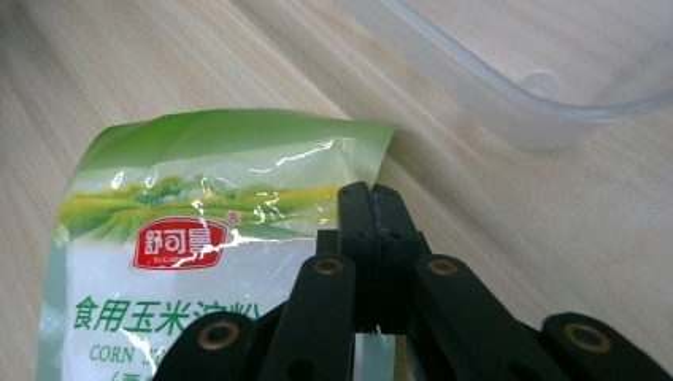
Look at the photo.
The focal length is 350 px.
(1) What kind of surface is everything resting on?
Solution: A light wood-grain surface
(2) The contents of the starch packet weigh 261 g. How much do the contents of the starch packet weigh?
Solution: The contents of the starch packet weigh 261 g.
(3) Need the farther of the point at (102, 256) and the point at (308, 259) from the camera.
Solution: The point at (102, 256)
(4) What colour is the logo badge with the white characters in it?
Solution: The logo badge is red.
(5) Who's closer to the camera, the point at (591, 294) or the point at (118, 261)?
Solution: The point at (591, 294)
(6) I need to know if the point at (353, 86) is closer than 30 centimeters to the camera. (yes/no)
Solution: Yes
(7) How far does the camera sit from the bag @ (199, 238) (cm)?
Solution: 12.5 centimeters
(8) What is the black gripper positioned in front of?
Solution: The gripper is in front of the packet with Chinese writing on it.
